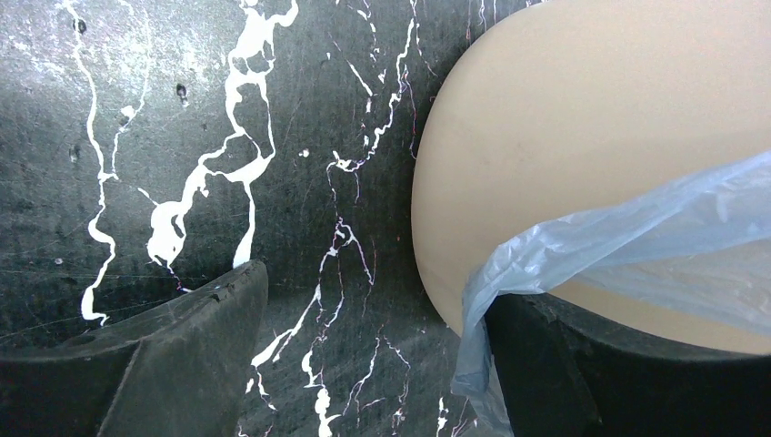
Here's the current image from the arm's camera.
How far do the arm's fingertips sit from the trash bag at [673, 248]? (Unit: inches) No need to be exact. 4 inches.
